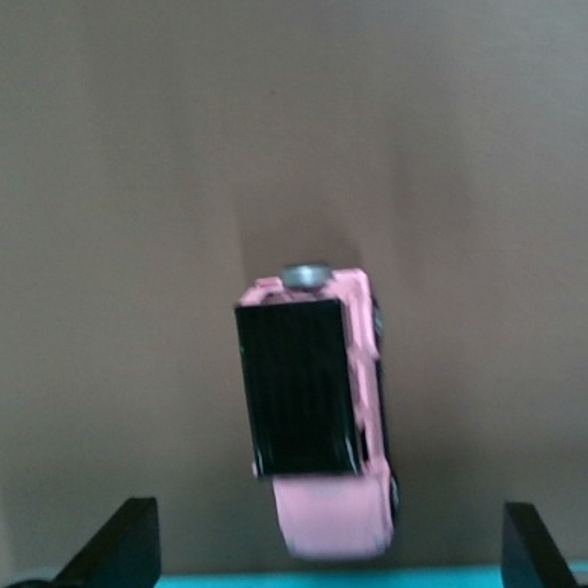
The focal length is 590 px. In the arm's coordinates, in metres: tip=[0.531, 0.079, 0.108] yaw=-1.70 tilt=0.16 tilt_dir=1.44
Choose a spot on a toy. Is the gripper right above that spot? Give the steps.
Toy: at (315, 412)
Going straight down, the gripper lands at: (371, 435)
Error right in the image ≈ -0.020 m
Error up in the image ≈ 0.011 m
Image right, in the arm's axes = (cos(yaw), sin(yaw)) = (cos(-1.70), sin(-1.70)) = (-0.129, -0.992)
Image up, in the arm's axes = (-sin(yaw), cos(yaw)) = (0.992, -0.129)
Move = error right × image right + error up × image up = -0.020 × (-0.129, -0.992) + 0.011 × (0.992, -0.129) = (0.013, 0.018) m
Goal = tip + move = (0.531, 0.079) + (0.013, 0.018) = (0.544, 0.097) m
Length of the move = √(0.013² + 0.018²) = 0.022 m
Lined up (within 0.02 m)? 0.022 ≥ 0.02, so no
